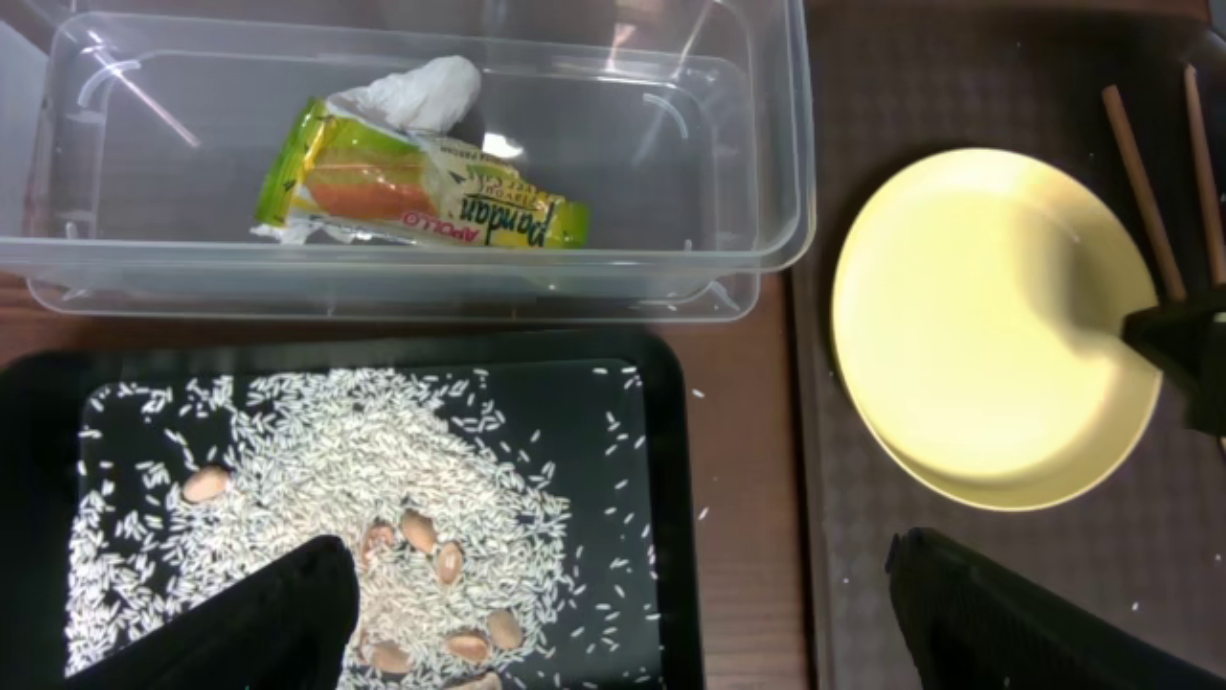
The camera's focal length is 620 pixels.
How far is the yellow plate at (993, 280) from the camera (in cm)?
34.0
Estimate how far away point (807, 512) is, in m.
0.310
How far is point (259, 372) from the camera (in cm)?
27.9
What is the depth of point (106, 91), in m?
0.284
